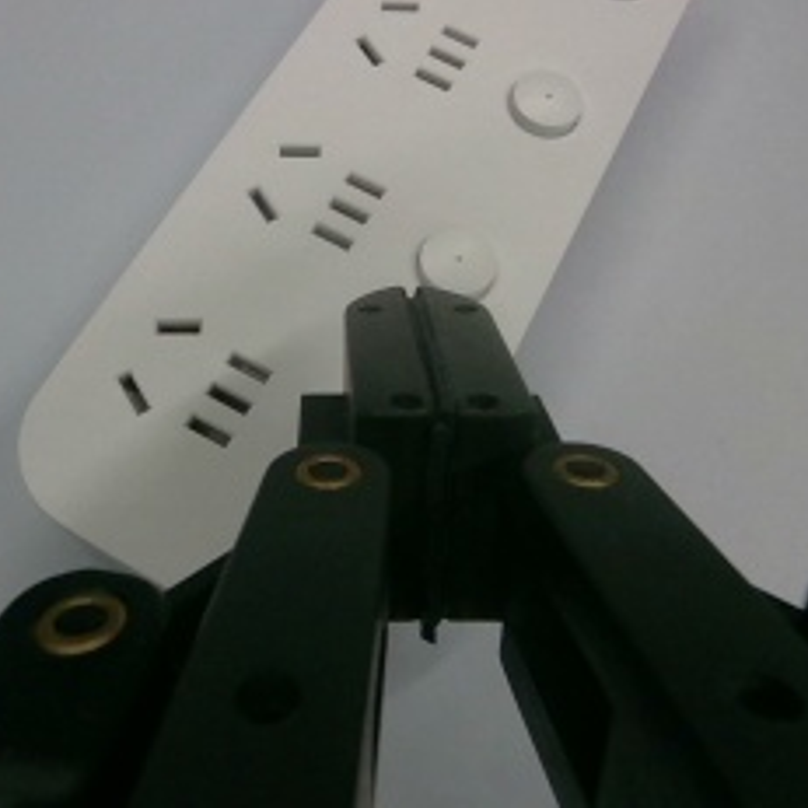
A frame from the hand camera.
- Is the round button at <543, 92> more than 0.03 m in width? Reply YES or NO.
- NO
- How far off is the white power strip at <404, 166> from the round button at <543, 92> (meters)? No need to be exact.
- Around 0.03 m, point to point.
